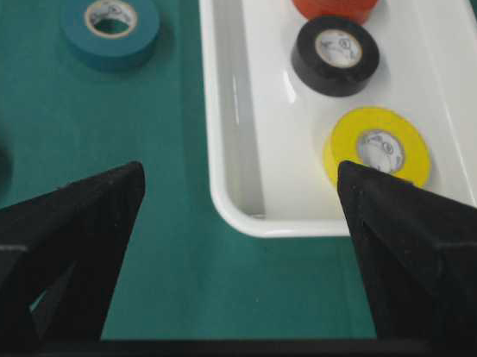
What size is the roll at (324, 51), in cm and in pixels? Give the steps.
True size ≈ 6.2 cm
Edges: (297, 38), (371, 75)
Size in the image = √((371 - 297)² + (75 - 38)²) = 83 px
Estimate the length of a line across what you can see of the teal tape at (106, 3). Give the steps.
True size ≈ 6.8 cm
Edges: (61, 27), (159, 27)
Size in the image = 159 - 61 = 98 px
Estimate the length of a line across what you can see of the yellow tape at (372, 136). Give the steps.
True size ≈ 7.5 cm
Edges: (325, 144), (427, 147)
Size in the image = √((427 - 325)² + (147 - 144)²) = 102 px
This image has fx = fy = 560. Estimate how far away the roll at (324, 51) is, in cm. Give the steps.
Distance from the camera = focal length × true size / size in the image = 560 × 6.2 / 83 = 41.8 cm
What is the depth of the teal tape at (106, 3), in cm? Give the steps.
Distance from the camera = focal length × true size / size in the image = 560 × 6.8 / 98 = 38.9 cm
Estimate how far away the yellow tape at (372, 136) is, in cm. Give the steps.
Distance from the camera = focal length × true size / size in the image = 560 × 7.5 / 102 = 41.2 cm
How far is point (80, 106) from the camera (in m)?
0.39
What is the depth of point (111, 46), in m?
0.39
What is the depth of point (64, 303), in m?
0.12
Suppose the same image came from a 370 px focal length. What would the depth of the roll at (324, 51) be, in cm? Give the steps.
Distance from the camera = focal length × true size / size in the image = 370 × 6.2 / 83 = 27.6 cm
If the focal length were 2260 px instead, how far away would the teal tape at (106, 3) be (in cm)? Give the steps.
Distance from the camera = focal length × true size / size in the image = 2260 × 6.8 / 98 = 156.8 cm
